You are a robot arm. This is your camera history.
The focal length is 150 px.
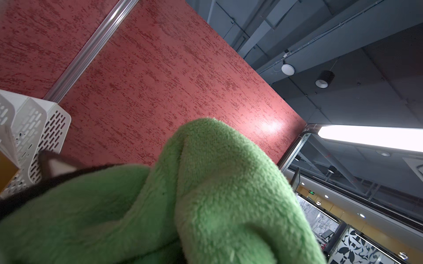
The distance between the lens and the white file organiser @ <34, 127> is 46 cm.
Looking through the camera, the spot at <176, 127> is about 71 cm away.
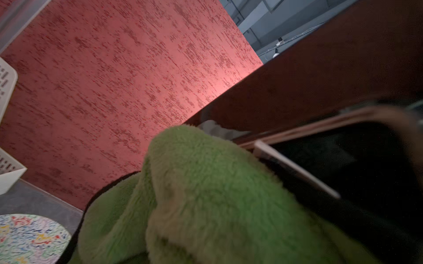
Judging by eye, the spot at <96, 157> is 59 cm from the camera.
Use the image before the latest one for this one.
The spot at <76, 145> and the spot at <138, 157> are 25 cm apart.
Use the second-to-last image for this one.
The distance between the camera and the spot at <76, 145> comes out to 64 cm.
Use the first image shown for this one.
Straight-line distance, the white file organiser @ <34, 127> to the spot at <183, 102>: 50 cm.
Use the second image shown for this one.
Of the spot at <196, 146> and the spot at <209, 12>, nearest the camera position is the spot at <196, 146>.
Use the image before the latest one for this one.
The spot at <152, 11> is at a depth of 65 cm.
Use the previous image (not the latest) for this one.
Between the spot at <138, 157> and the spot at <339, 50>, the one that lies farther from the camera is the spot at <339, 50>.
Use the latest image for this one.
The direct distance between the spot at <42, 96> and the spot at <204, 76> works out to 58 cm.
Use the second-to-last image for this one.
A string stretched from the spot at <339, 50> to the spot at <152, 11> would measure 225 cm.
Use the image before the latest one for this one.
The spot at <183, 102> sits 70 cm from the camera.
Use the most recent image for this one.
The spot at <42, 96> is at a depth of 51 cm.
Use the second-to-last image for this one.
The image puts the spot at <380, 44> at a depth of 194 cm.
